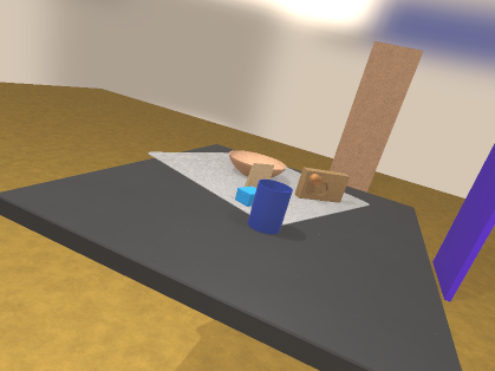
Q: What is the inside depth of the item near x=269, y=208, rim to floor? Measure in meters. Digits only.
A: 0.065
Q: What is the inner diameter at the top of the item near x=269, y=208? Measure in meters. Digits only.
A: 0.053
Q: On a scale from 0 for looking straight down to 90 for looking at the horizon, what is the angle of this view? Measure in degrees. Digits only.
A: 73
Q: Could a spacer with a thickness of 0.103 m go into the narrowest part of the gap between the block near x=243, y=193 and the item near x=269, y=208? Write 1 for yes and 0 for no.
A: 0
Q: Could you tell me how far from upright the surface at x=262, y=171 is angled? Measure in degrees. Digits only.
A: 0
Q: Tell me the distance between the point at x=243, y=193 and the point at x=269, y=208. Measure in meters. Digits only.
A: 0.117
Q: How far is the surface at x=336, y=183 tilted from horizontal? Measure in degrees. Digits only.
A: 90
